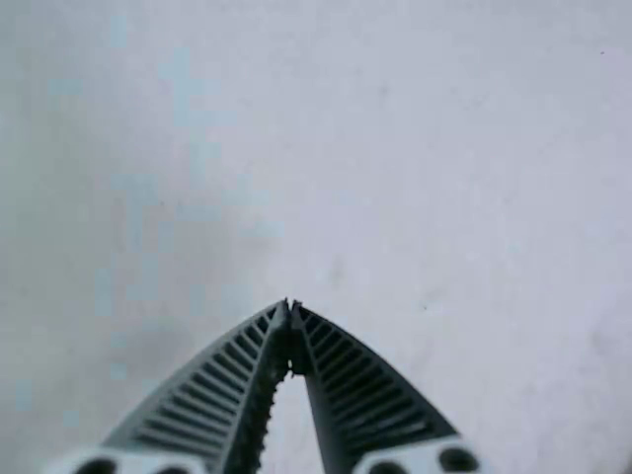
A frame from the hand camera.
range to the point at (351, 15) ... 7 inches.
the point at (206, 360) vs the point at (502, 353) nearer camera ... The point at (206, 360).
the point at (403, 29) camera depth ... 8 inches.
